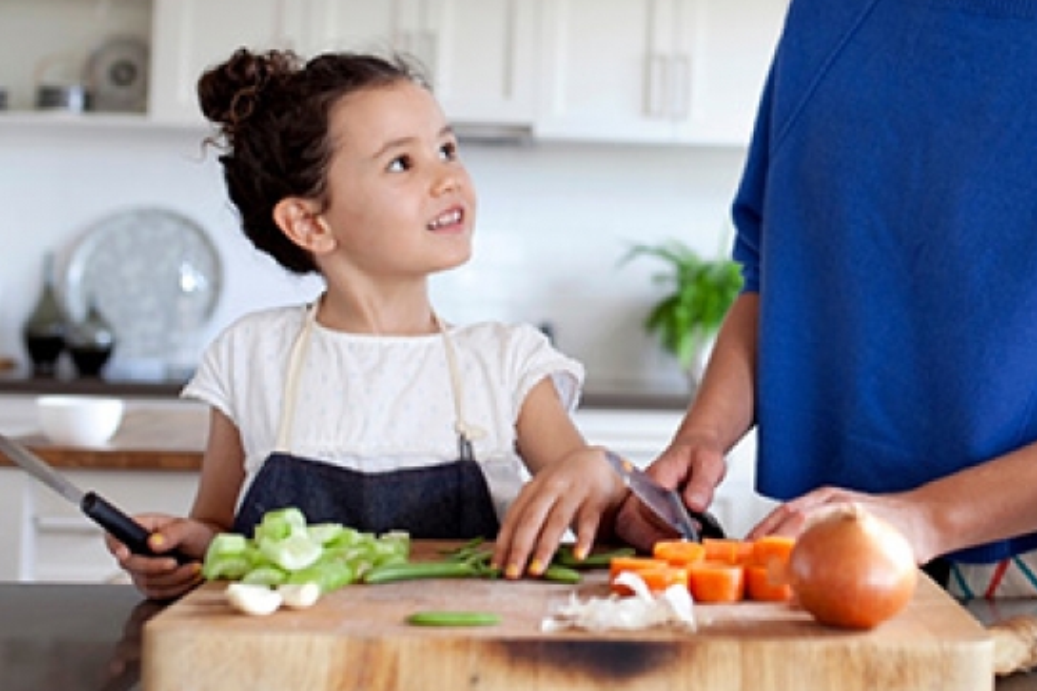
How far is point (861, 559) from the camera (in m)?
0.875
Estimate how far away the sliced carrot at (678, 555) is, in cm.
103.1
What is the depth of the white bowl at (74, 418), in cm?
267.2
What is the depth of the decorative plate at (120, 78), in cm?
473.0
